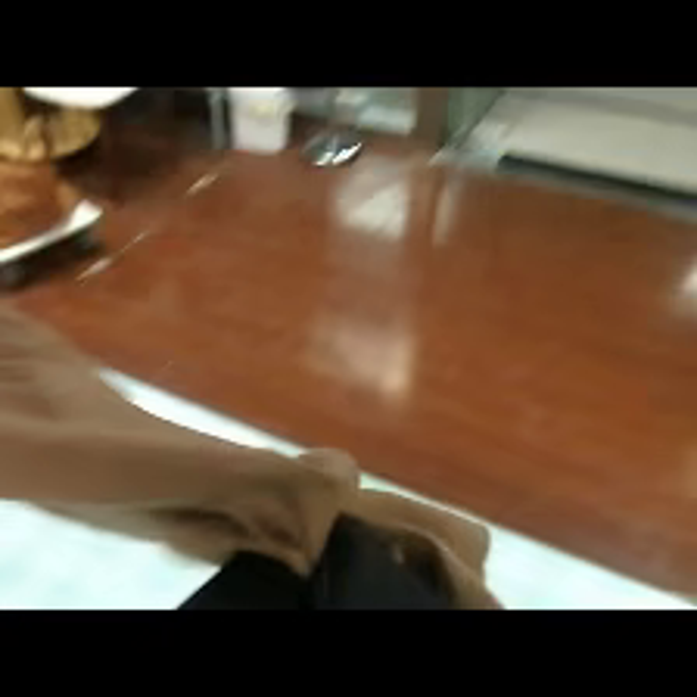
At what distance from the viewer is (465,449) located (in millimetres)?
809

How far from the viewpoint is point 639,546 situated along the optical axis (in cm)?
72.8

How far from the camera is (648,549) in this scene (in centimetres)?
72.7

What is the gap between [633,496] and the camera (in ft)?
2.471

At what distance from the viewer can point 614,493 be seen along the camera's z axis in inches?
29.85

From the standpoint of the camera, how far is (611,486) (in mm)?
761

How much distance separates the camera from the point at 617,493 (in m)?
0.757

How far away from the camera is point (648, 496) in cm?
75.2
